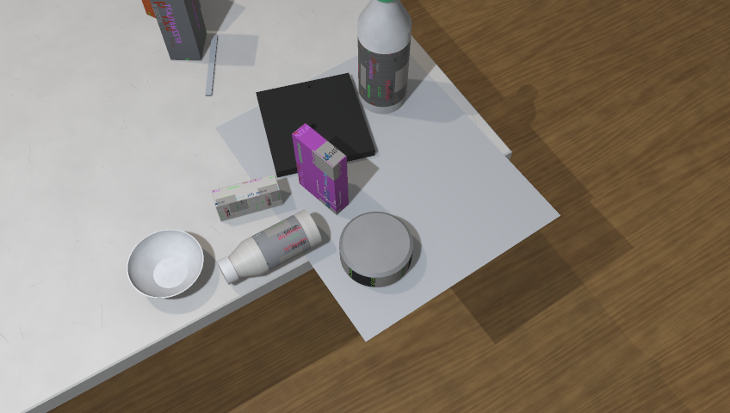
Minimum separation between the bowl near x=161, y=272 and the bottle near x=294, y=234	0.014 meters
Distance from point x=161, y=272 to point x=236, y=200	0.120 meters
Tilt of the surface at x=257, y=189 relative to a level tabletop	1 deg
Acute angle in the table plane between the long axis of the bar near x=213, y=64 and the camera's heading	2 deg
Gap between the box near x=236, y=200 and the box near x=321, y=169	0.027 meters
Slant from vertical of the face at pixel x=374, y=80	0 deg
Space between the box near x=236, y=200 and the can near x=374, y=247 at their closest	0.091 meters
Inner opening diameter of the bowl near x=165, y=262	0.084 meters
